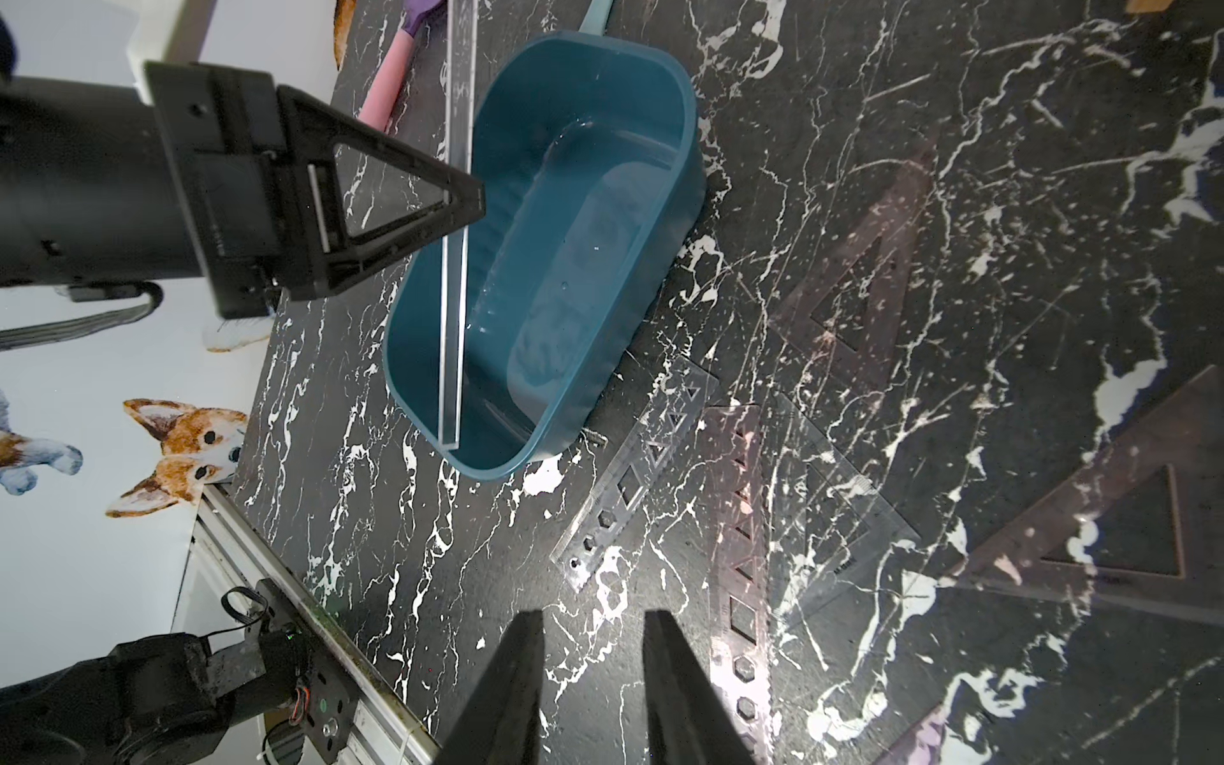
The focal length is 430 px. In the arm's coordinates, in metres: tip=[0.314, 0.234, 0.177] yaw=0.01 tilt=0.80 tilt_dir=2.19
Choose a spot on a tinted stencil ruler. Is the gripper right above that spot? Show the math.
Tinted stencil ruler: pixel (741, 562)
Where the gripper would land: (757, 535)
Offset right in the image ≈ -0.009 m
Offset up in the image ≈ -0.015 m
Image right, in the arm's axes = (cos(yaw), sin(yaw)) = (cos(0.01), sin(0.01)) = (1.000, 0.010)
Image up, in the arm's axes = (-sin(yaw), cos(yaw)) = (-0.010, 1.000)
Move = offset right × image right + offset up × image up = -0.009 × (1.000, 0.010) + (-0.015) × (-0.010, 1.000) = (-0.009, -0.015) m
Goal = tip + move = (0.314, 0.234) + (-0.009, -0.015) = (0.305, 0.219) m
Distance to move = √((-0.009)² + (-0.015)²) = 0.017 m
Lined up (within 0.02 m)? 0.017 < 0.02, so yes
